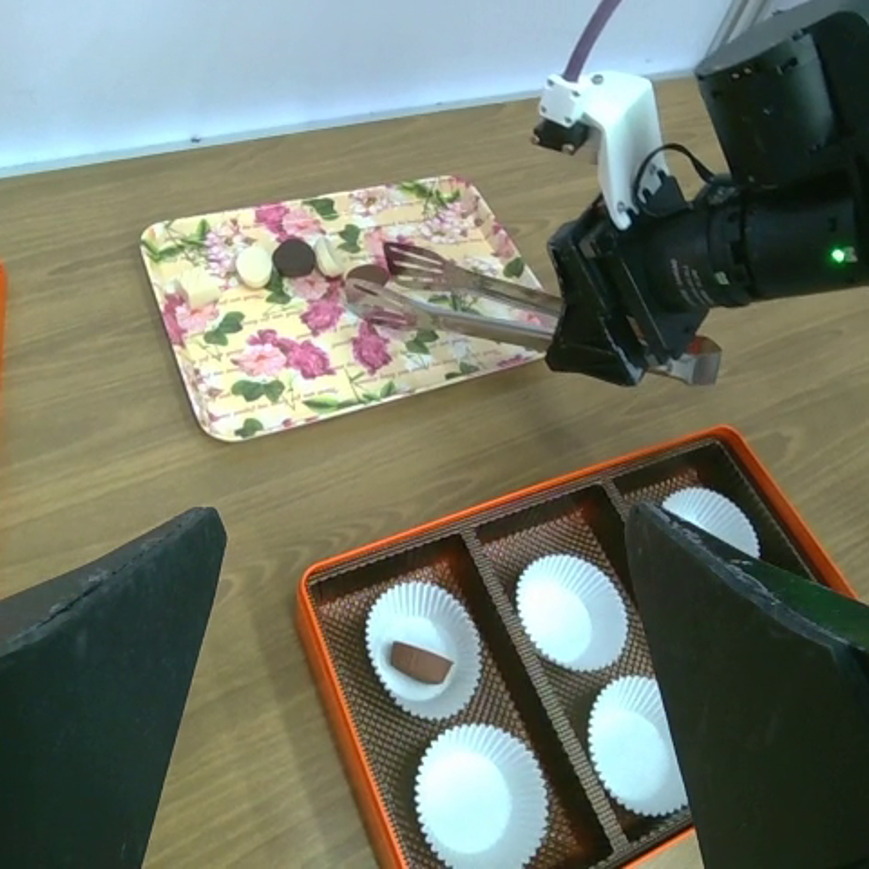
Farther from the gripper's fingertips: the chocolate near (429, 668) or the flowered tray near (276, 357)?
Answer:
flowered tray
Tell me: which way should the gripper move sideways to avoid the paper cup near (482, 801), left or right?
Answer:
left
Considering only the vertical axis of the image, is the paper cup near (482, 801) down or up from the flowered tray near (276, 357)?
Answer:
down
